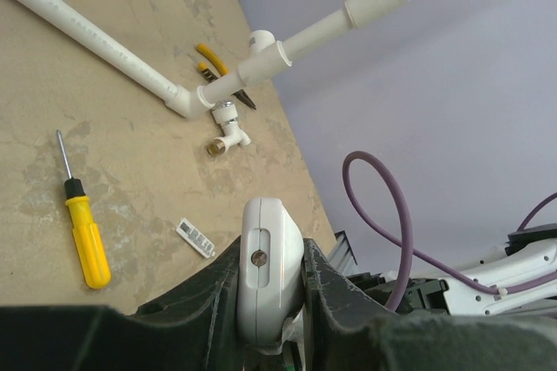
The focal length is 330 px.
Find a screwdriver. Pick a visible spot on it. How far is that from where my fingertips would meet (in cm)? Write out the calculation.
Where the fingertips would meet: at (277, 242), depth ≈ 14.8 cm
Screwdriver: at (95, 267), depth ≈ 28.3 cm
Forward = object depth - fingertip depth = 28.3 - 14.8 = 13.5 cm
Right of the fingertips ≈ -16.4 cm
Down from the fingertips ≈ 4.3 cm
Straight-line distance = sqrt(forward^2 + right^2 + down^2) = sqrt(13.5^2 + (-16.4)^2 + 4.3^2) = 21.7 cm
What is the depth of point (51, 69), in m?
0.325
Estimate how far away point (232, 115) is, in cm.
53.2
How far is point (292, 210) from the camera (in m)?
0.679
